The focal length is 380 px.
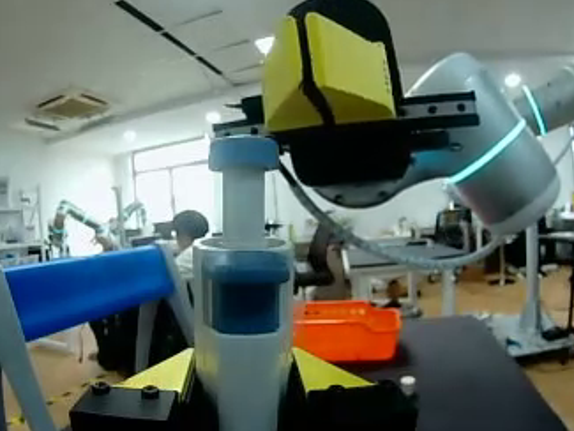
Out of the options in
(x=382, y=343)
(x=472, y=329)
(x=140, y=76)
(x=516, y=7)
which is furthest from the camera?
(x=140, y=76)

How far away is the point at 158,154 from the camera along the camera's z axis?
6.080 metres

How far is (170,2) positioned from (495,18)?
2.885 m

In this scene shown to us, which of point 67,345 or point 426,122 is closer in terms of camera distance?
point 426,122

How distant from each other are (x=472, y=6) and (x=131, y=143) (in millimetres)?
5242

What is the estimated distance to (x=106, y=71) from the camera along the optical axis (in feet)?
10.434

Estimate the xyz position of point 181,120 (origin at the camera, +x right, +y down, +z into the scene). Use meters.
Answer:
(-1.463, -1.331, 4.991)

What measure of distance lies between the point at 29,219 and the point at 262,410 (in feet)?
17.941

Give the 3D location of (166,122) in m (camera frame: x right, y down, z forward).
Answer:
(-1.644, -1.294, 4.903)

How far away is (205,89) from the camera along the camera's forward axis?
4.215m

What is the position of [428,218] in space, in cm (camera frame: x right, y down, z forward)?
(211.7, 4.3, 533.6)

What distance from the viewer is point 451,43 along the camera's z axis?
3.402 metres

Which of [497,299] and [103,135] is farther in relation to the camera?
[103,135]

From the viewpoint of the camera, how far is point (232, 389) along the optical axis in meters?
0.084

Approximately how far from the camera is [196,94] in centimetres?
433.6

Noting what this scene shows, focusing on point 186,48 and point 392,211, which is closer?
point 186,48

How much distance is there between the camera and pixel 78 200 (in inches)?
209.82

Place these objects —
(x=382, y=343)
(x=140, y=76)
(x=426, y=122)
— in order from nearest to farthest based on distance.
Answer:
(x=426, y=122), (x=382, y=343), (x=140, y=76)

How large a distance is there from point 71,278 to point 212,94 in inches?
168.85

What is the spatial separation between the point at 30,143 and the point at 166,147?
2306 mm

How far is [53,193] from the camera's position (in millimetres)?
4836

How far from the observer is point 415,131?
175 millimetres

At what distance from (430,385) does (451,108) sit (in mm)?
532
